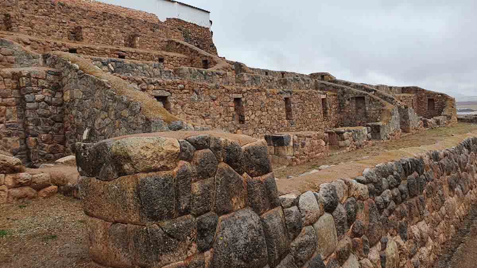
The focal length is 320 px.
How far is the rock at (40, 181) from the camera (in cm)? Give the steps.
Edges: (30, 183), (51, 183)
Actual span ≈ 31.4 cm
Span in the image = 51 - 30 = 21 px
Depth = focal length × actual span / span in the image = 320 × 31.4 / 21 = 478.5 cm
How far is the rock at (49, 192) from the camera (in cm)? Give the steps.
Edges: (37, 195), (57, 188)
Actual span ≈ 32.6 cm
Span in the image = √((57 - 37)² + (195 - 188)²) = 21 px
Depth = focal length × actual span / span in the image = 320 × 32.6 / 21 = 496.8 cm
